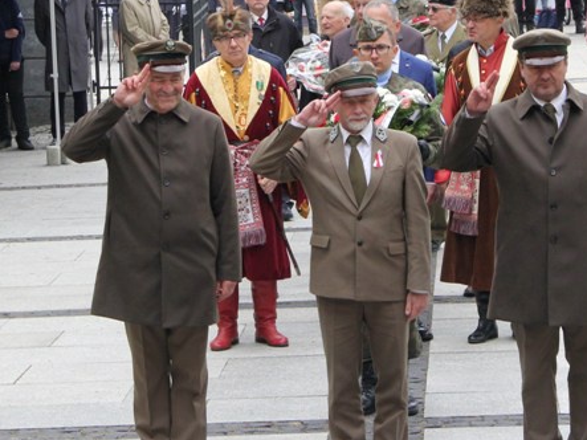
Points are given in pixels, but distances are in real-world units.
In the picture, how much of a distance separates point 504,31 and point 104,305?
123 inches

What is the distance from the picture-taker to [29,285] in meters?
11.3

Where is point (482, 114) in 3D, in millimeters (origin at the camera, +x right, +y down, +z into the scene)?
(725, -403, 6519)

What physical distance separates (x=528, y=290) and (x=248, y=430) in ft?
5.61

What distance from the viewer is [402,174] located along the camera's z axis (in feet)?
22.0

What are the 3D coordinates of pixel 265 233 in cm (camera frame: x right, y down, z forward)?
(-15, 8, 922)

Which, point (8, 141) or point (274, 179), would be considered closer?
point (274, 179)

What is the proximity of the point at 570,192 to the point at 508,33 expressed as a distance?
2.86m

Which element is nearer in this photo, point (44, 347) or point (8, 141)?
point (44, 347)

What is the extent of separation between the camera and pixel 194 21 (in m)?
20.7

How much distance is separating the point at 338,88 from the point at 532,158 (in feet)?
2.61

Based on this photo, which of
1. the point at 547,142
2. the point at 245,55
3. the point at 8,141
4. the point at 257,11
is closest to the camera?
the point at 547,142

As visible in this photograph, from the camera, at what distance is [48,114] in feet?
65.8

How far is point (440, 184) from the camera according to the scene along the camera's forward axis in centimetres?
888

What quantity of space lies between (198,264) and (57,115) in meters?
10.4

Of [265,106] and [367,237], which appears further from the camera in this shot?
[265,106]

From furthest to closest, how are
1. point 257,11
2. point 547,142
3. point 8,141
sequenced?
point 8,141 → point 257,11 → point 547,142

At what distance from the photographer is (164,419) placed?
689cm

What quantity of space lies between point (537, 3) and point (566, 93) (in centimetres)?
2223

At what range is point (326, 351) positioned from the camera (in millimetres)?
6757

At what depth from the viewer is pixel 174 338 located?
6901mm

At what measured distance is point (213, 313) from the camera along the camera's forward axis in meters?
6.88

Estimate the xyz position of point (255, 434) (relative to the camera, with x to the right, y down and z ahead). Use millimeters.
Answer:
(-172, 960, 7659)
